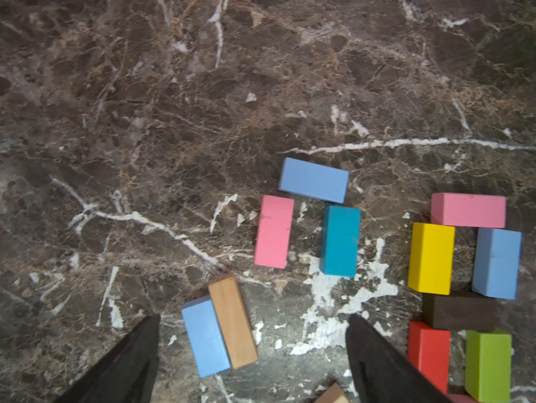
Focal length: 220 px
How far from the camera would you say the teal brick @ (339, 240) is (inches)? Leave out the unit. 8.4
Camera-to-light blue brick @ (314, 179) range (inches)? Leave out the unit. 8.3
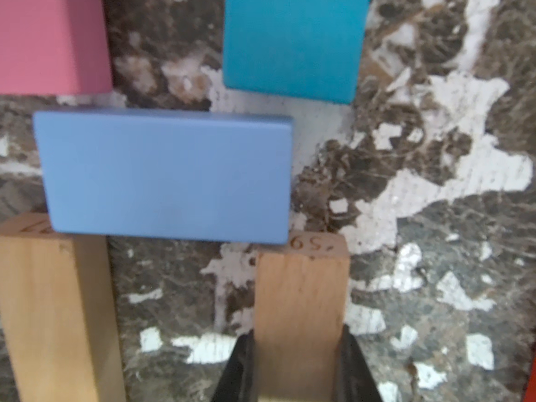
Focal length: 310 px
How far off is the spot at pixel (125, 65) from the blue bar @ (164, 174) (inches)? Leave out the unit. 1.2
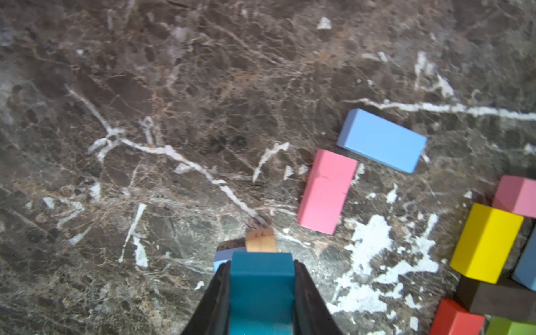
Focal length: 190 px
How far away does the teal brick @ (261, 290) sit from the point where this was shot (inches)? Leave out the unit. 3.1
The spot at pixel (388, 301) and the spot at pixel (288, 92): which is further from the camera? spot at pixel (388, 301)
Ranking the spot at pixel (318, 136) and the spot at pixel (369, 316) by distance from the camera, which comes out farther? spot at pixel (369, 316)
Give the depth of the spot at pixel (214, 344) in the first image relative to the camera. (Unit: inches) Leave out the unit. 7.9
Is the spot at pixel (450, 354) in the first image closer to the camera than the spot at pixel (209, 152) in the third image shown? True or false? False
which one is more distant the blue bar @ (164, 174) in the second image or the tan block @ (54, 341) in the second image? tan block
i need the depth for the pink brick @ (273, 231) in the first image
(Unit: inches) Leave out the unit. 8.1
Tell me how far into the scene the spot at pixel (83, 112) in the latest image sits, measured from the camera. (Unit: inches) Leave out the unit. 5.8
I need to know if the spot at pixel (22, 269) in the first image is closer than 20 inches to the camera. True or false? True
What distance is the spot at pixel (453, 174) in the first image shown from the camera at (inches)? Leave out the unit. 9.5
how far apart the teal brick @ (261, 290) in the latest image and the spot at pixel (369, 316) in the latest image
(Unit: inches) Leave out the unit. 6.7
